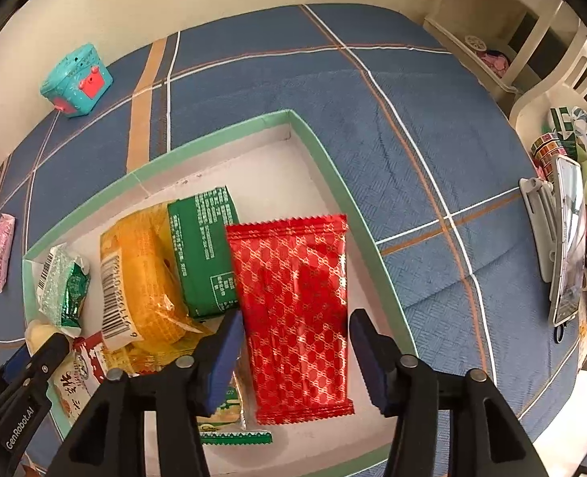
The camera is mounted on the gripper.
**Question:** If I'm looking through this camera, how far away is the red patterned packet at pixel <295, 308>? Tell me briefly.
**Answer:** The depth of the red patterned packet at pixel <295, 308> is 11.5 centimeters.

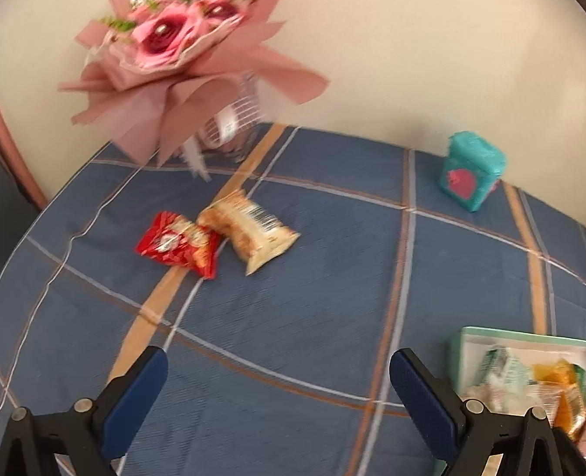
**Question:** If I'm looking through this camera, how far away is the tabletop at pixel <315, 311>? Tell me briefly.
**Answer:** The depth of the tabletop at pixel <315, 311> is 23.8 centimeters.

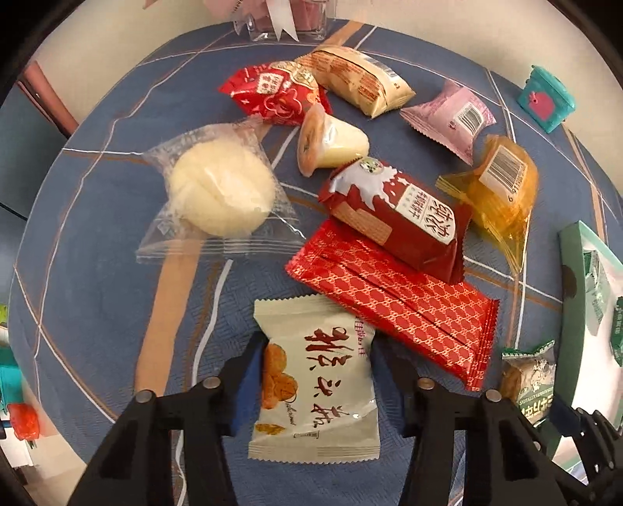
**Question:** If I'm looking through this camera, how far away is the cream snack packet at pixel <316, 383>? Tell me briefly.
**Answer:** The depth of the cream snack packet at pixel <316, 383> is 9.9 centimeters.

